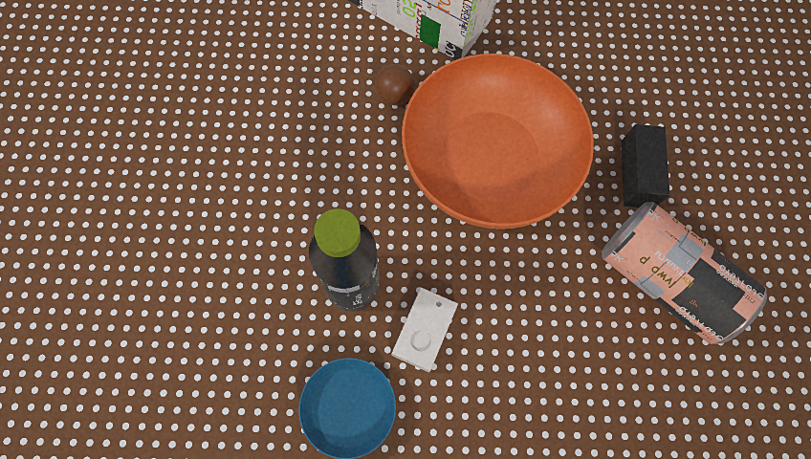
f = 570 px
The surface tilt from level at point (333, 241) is 0 deg.
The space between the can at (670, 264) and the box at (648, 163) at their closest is 1.0 cm.
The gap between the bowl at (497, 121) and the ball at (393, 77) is 1.3 cm.
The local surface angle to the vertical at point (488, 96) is 59 deg.
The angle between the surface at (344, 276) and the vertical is 21 deg.
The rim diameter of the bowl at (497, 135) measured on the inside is 17.3 cm.
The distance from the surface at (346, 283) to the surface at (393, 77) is 23.2 cm.
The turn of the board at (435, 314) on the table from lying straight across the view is 66 deg.
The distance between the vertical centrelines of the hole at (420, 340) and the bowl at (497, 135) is 19.8 cm.
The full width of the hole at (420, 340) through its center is 1.8 cm.
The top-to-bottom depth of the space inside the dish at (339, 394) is 1.5 cm.
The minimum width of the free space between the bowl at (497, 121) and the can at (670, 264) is 5.1 cm.
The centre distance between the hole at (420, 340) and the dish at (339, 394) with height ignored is 8.2 cm.
